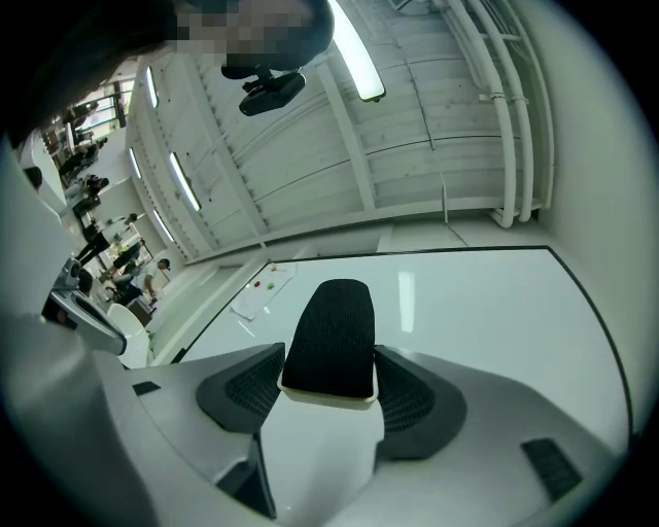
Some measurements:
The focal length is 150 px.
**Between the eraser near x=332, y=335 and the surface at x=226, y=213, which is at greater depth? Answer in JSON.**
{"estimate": "surface at x=226, y=213"}

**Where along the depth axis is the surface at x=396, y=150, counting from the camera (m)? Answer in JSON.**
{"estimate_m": 1.151}

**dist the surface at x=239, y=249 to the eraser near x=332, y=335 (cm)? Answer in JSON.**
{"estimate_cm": 328.7}

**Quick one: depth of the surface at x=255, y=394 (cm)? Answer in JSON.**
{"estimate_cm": 6.7}

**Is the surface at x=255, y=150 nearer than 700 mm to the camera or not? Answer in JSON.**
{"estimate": false}

